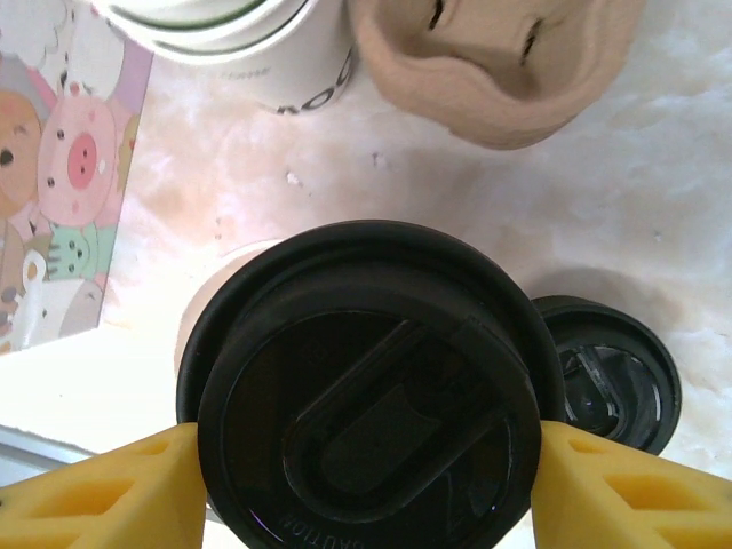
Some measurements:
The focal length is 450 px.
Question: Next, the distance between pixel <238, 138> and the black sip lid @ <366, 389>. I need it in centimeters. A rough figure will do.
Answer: 21

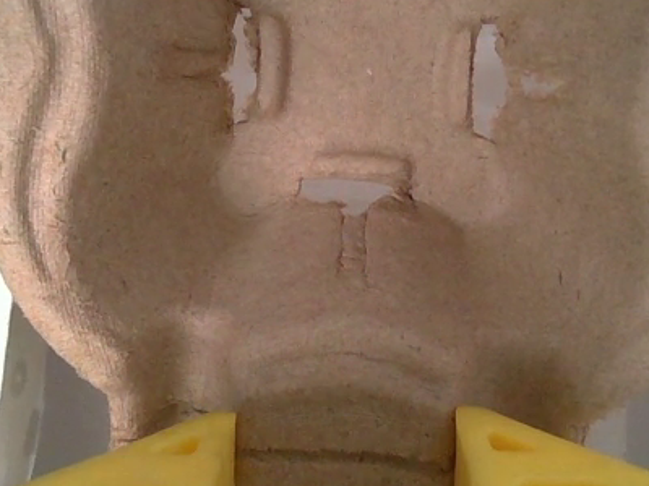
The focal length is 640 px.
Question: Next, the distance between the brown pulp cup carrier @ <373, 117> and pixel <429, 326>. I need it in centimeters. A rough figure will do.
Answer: 4

